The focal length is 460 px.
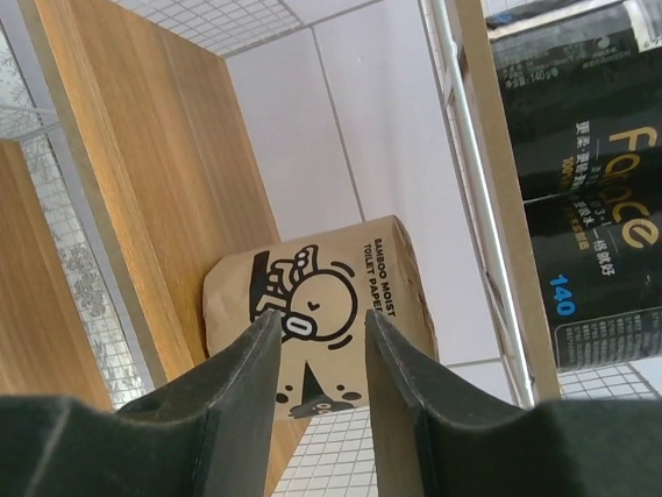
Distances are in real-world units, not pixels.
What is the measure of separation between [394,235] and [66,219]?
0.41 metres

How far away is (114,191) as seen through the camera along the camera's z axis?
0.20 metres

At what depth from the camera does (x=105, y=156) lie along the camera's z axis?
0.20 metres

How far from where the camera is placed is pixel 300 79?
1.424ft

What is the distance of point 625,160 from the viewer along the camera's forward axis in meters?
0.21

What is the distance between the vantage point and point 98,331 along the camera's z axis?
0.49 m

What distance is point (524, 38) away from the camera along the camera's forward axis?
204 mm

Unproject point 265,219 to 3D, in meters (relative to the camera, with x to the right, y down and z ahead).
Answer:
(-0.052, -0.023, 0.364)

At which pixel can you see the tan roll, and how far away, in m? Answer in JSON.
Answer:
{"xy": [337, 268], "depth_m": 0.226}

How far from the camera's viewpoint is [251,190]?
1.152 ft

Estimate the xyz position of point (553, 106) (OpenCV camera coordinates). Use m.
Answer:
(0.098, -0.063, 0.203)

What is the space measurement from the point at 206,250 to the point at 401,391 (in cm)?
20.7

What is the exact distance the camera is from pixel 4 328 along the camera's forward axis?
14.88 inches

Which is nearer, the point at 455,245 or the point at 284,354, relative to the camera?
the point at 284,354

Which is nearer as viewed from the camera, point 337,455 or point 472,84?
point 472,84

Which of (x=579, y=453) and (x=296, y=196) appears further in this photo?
(x=296, y=196)

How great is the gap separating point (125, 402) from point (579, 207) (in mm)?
485

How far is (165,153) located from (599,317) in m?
0.24
